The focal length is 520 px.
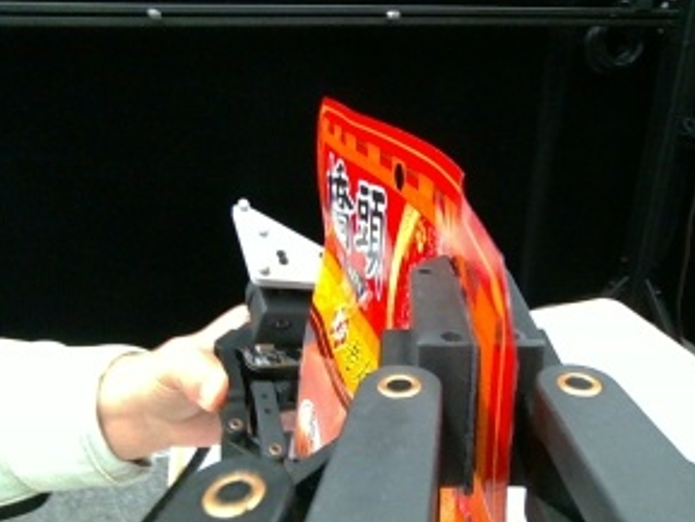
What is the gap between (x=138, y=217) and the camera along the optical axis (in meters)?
1.248

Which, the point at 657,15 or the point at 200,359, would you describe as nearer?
the point at 200,359

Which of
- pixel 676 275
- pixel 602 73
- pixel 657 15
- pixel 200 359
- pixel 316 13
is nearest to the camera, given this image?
pixel 200 359

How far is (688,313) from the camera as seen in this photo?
1.523m

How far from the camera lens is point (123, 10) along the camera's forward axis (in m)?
0.998

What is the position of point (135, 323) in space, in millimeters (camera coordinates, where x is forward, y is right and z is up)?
(1367, -519, -155)

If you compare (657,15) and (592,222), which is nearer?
(657,15)

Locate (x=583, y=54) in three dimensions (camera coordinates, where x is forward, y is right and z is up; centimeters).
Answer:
(130.5, 61.8, 54.4)

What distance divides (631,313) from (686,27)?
3.167ft

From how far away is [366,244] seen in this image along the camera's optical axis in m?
0.164

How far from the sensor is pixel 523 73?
1300mm

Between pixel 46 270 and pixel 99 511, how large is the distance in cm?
59.3

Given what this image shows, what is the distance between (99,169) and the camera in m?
1.187

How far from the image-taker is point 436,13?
3.649 feet

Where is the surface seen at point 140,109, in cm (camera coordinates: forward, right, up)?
(115.1, -42.8, 31.8)

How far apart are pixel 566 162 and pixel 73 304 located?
1.326 m

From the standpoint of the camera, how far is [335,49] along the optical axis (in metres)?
1.182

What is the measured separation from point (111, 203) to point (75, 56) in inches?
11.97

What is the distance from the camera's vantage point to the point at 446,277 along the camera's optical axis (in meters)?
0.099

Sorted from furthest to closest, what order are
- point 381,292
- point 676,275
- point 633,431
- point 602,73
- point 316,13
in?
point 676,275
point 602,73
point 316,13
point 381,292
point 633,431

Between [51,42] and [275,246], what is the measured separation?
1.034 meters

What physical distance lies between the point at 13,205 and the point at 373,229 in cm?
124.3
